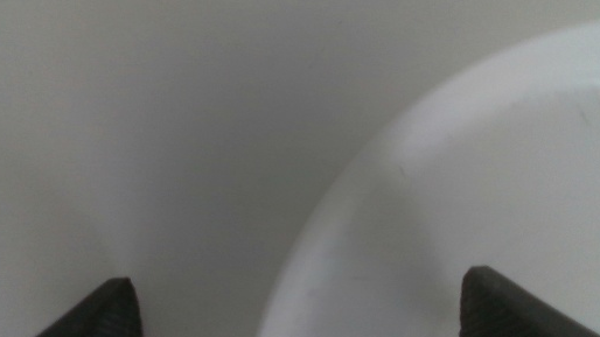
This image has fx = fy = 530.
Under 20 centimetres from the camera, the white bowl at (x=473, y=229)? Yes
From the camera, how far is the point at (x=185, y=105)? 14.3 centimetres
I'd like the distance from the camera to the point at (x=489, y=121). 15.0 centimetres
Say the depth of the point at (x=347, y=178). 14.3 centimetres
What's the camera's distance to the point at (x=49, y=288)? 13.5 centimetres
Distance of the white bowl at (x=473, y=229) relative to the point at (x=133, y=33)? 10.8 centimetres
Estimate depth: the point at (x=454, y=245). 14.7 centimetres
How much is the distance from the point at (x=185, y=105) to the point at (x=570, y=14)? 11.3 centimetres
